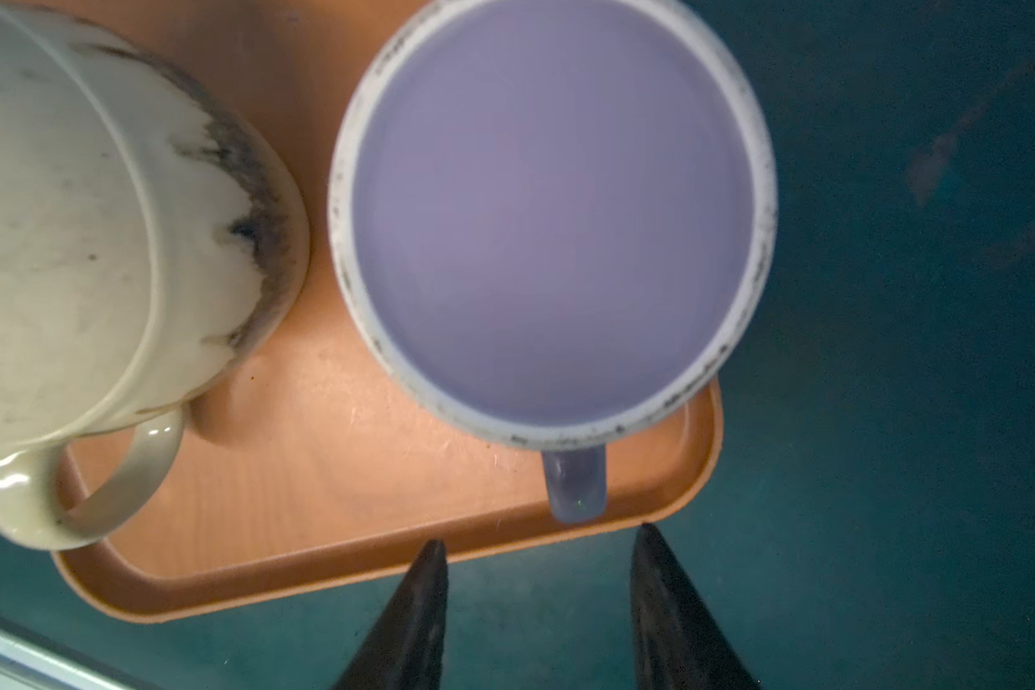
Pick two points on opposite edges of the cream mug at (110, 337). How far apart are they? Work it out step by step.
Actual size ≈ 13.5 cm
Endpoints: (110, 32), (110, 533)
Size in the image = 533 − 32 = 501 px
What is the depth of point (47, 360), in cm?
8.5
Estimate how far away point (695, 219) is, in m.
0.068
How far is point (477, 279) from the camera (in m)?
0.071
